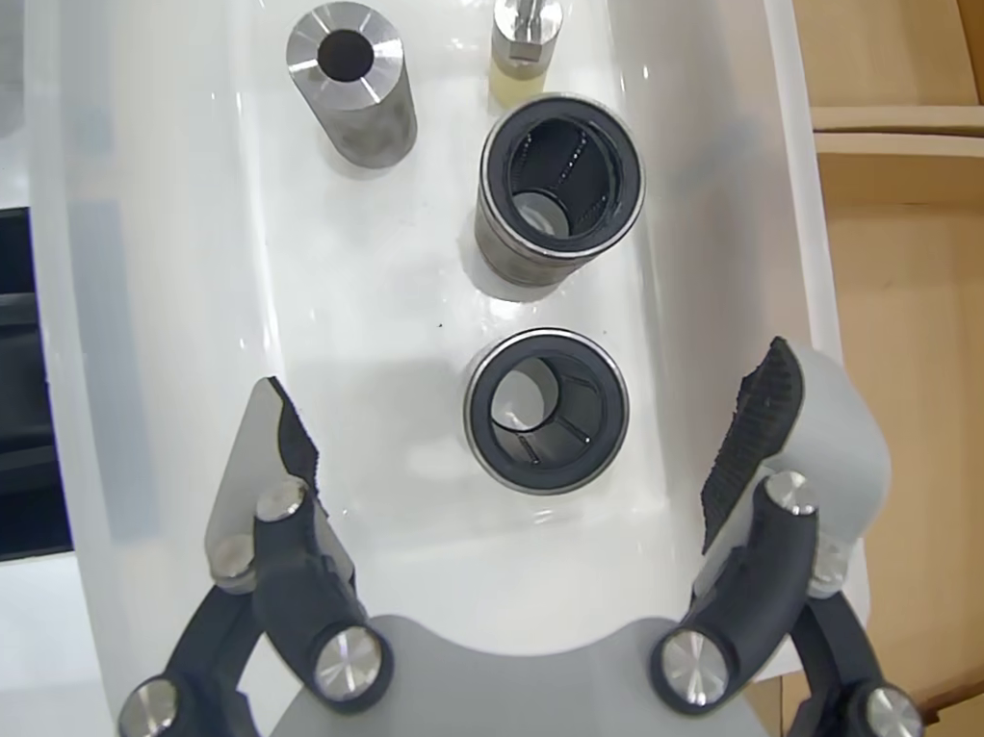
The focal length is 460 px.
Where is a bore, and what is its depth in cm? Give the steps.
Location: (346, 56)
Edges: (326, 75), (364, 37)
Size in the image = √((364 − 326)² + (75 − 37)²) = 54 px
Physical size ≈ 1.8 cm
Depth = focal length × physical size / size in the image = 460 × 1.8 / 54 = 15.3 cm
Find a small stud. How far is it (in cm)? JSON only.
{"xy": [520, 38], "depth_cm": 16.4}
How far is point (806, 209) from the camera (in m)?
0.125
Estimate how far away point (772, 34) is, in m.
0.123
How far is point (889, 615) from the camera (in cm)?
24.0
